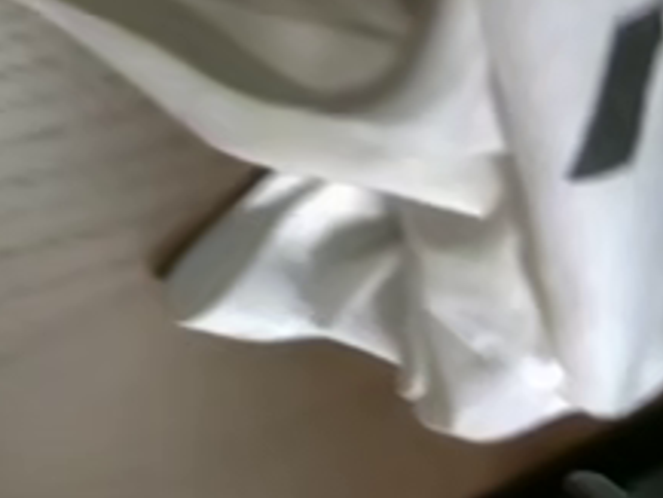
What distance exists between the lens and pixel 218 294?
17.4 centimetres

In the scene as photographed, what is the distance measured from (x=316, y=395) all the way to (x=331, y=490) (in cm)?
6.3

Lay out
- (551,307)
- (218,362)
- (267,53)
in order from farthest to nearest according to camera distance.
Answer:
1. (218,362)
2. (551,307)
3. (267,53)

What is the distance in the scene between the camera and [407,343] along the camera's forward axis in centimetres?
19.4

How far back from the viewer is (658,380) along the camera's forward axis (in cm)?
20.2

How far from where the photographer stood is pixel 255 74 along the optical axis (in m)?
0.115

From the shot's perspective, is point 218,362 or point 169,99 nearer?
point 169,99

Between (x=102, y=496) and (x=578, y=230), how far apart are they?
0.144 m

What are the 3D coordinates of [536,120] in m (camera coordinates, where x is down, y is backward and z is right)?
(-0.014, -0.108, 0.022)

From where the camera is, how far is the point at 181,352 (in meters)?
0.203

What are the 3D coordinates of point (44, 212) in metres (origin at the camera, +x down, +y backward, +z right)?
(-0.006, -0.153, -0.045)

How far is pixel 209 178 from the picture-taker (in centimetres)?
16.8

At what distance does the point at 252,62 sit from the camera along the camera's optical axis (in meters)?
0.116

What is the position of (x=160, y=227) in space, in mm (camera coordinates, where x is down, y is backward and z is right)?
(-4, -171, -30)

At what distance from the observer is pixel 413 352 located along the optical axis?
192 millimetres

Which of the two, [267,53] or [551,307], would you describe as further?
[551,307]

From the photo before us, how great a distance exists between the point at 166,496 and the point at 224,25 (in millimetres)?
161

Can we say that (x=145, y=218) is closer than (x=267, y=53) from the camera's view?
No

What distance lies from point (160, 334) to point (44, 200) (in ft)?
0.168

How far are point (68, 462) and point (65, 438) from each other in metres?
0.010

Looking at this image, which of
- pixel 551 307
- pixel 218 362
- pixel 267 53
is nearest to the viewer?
pixel 267 53

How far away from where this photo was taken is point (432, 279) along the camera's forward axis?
0.174m

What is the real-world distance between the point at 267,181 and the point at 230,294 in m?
0.021
